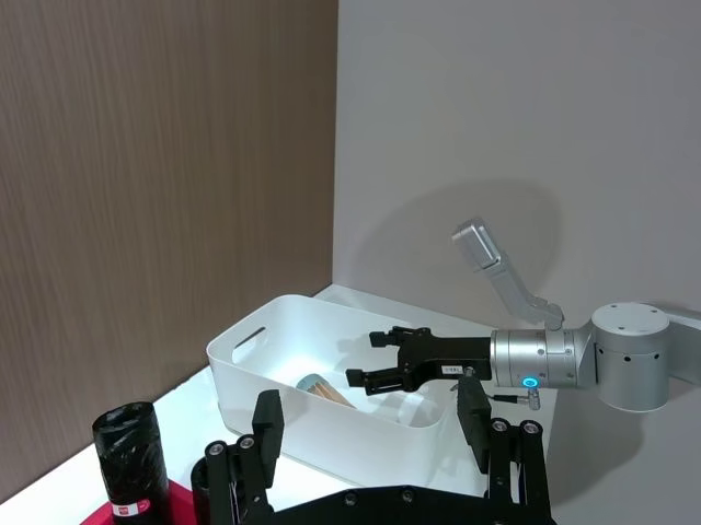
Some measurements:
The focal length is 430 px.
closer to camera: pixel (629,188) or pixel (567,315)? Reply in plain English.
pixel (629,188)

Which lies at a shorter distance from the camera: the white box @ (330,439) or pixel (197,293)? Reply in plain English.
That's the white box @ (330,439).

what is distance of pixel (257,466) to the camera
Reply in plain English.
Somewhere near 15.3 centimetres.

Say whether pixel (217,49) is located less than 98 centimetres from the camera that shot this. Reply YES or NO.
YES

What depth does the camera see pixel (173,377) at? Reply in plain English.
Maybe 63.0 centimetres.

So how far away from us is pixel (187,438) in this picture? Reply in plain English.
Approximately 54.5 centimetres.

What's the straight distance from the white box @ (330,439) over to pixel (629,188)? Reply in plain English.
Somewhere around 55.3 centimetres.

